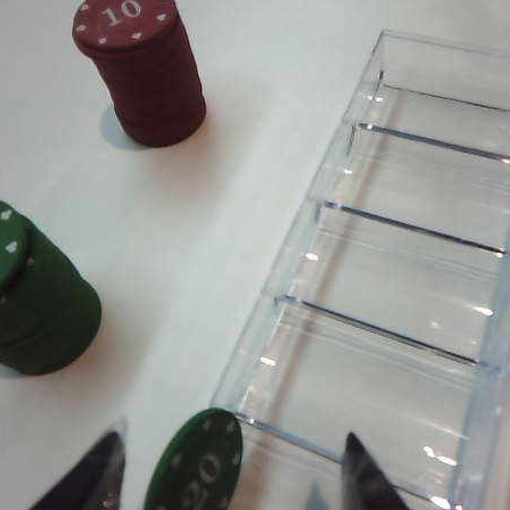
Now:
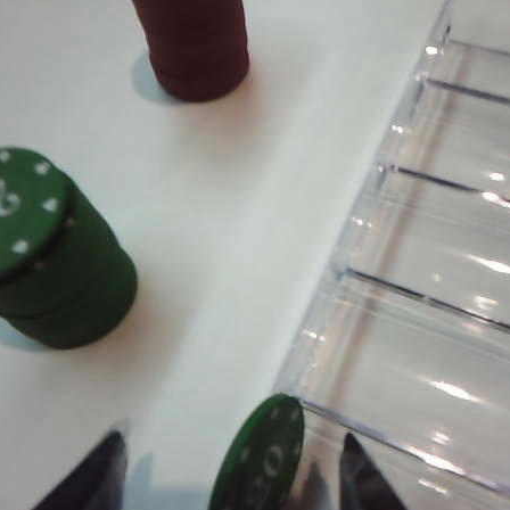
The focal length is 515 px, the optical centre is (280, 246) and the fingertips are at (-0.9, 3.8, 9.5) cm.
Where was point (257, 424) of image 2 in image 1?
[188, 434]
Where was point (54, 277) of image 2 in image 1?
[17, 309]
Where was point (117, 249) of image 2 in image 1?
[80, 284]
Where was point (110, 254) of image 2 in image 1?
[73, 288]
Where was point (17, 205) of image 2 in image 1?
out of view
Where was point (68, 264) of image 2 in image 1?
[30, 298]
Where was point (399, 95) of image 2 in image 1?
[329, 137]
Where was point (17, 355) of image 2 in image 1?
out of view
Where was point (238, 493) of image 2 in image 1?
[172, 495]
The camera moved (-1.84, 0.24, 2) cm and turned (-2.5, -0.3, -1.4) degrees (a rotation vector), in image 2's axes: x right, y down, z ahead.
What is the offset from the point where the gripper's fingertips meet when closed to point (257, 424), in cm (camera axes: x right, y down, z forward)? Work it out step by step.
Match in image 1: (188, 434)
Lens distortion: small
Corrected for the turn = (188, 434) rotated by (2.5, 0.3, 1.4) degrees = (188, 407)
Disparity in x = 188 − 257 = -69 px
Pixels from centre = 188 − 280 = -92 px
Depth = (focal length × move right − pixels from centre × move ahead) ÷ disparity = (515 × (-1.84) − (-92) × 2) ÷ (-69) = (-947.6 − (-184)) ÷ (-69) = -763.6 ÷ (-69) = 11.1 cm
Right of the camera = (x − centre x) × depth ÷ focal length = (257 − 280) × 11.1 ÷ 515 = -0.5 cm
Down from the camera = (y − centre y) × depth ÷ focal length = (424 − 246) × 11.1 ÷ 515 = 3.8 cm
Offset = (right, down, depth) − fingertips = (-0.5, 3.8, 11.1) − (-0.9, 3.8, 9.5) = (0.4, 0.0, 1.6) cm
Between the fingers? maybe
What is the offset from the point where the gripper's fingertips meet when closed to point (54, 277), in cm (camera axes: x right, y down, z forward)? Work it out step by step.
Match in image 1: (17, 309)
Lens distortion: small
Corrected for the turn = (17, 309) rotated by (2.5, 0.3, 1.4) degrees = (20, 280)
Disparity in x = 20 − 54 = -34 px
Pixels from centre = 20 − 280 = -260 px
Depth = (focal length × move right − pixels from centre × move ahead) ÷ disparity = (515 × (-1.84) − (-260) × 2) ÷ (-34) = (-947.6 − (-520)) ÷ (-34) = -427.6 ÷ (-34) = 12.6 cm
Right of the camera = (x − centre x) × depth ÷ focal length = (54 − 280) × 12.6 ÷ 515 = -5.5 cm
Down from the camera = (y − centre y) × depth ÷ focal length = (277 − 246) × 12.6 ÷ 515 = 0.8 cm
Offset = (right, down, depth) − fingertips = (-5.5, 0.8, 12.6) − (-0.9, 3.8, 9.5) = (-4.6, -3.0, 3.1) cm
Between the fingers? no
